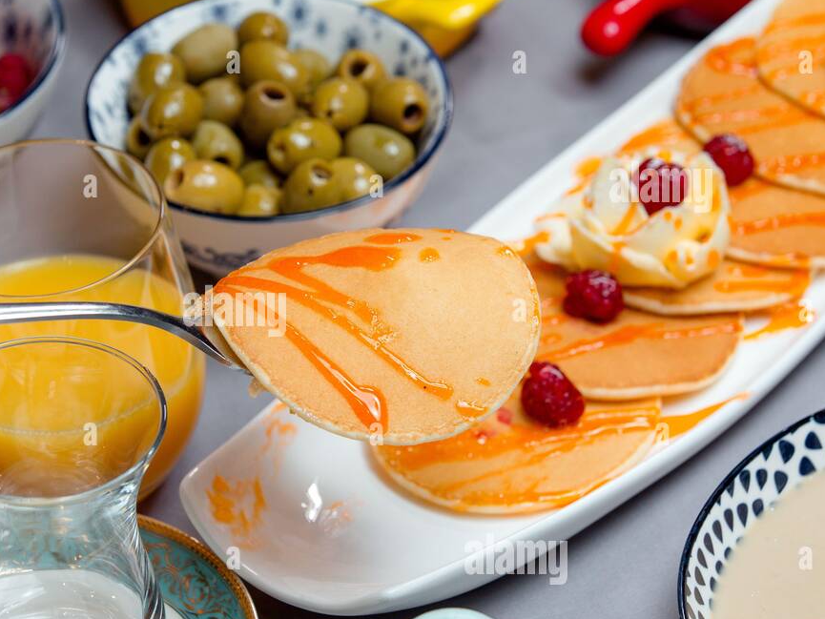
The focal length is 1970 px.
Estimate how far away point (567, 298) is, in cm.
60.7
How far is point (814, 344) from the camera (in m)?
0.600
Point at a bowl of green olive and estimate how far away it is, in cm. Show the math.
Pixel: (272, 118)
Opposite edges: (89, 115), (448, 120)
Size in the image = √((448 - 89)² + (120 - 115)²) = 359 px
Real size ≈ 11.9 cm
Distance from the camera = focal length × real size / size in the image = 1970 × 11.9 / 359 = 65.3 cm
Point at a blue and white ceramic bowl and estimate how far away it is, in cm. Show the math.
Pixel: (307, 31)
Opposite edges: (89, 123), (450, 103)
Size in the image = √((450 - 89)² + (123 - 103)²) = 362 px
Real size ≈ 12.2 cm
Distance from the camera = focal length × real size / size in the image = 1970 × 12.2 / 362 = 66.4 cm
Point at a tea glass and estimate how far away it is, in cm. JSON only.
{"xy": [50, 524], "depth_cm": 49.7}
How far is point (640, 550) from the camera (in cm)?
55.6
